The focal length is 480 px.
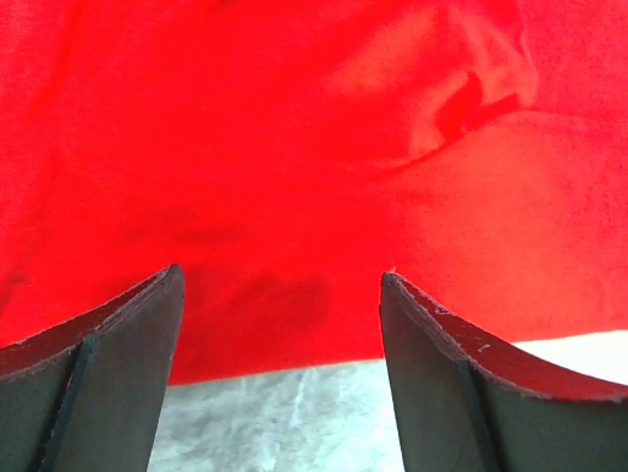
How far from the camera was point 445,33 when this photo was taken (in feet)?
0.76

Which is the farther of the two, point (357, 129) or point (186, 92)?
point (357, 129)

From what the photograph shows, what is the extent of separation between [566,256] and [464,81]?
13.6cm

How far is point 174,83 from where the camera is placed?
0.18 m

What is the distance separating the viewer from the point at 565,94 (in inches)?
11.14

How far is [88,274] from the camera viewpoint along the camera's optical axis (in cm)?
16.9

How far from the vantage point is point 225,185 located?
19.1 cm

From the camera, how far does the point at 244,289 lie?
0.20m

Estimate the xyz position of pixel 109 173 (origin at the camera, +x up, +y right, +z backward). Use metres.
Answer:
(0.023, -0.074, -0.169)

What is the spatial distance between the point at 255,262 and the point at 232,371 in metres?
0.05

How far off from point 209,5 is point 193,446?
0.18 metres

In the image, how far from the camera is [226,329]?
0.648ft

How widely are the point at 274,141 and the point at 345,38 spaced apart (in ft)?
0.19

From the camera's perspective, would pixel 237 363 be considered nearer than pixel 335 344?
Yes

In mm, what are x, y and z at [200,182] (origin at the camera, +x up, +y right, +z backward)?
(21, -44, -186)

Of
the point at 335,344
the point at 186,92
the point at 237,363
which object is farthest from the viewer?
the point at 335,344

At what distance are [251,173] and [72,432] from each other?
0.13 meters

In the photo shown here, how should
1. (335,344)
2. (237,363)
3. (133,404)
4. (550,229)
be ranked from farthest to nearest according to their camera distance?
(550,229), (335,344), (237,363), (133,404)

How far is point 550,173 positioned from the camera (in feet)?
0.92

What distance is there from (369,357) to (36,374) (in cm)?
18.3

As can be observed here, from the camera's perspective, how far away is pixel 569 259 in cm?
29.5

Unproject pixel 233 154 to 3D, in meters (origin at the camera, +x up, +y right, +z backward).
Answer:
(0.033, -0.032, -0.191)

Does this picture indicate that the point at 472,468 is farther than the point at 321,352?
No
